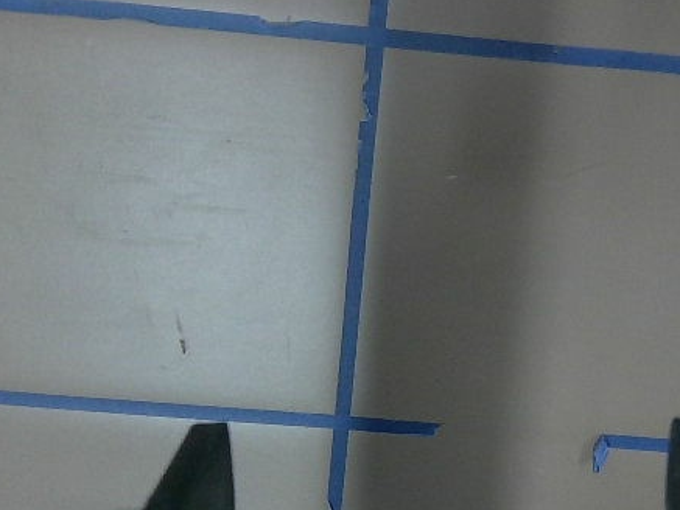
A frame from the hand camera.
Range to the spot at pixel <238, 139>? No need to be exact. Roughly 419 mm.
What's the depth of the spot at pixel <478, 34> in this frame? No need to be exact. Depth: 397 mm.
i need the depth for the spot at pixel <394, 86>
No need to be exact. Its depth is about 407 mm.
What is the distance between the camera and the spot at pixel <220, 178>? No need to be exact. Estimated at 425 mm.
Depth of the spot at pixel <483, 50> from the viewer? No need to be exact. Around 399 mm.
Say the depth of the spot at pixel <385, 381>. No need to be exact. I'd say 458 mm.
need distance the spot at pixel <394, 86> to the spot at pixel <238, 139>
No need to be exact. Estimated: 93 mm.
